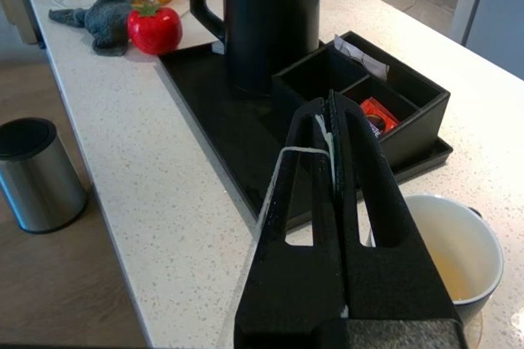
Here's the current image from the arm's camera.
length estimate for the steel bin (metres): 0.39
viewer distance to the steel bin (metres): 1.32
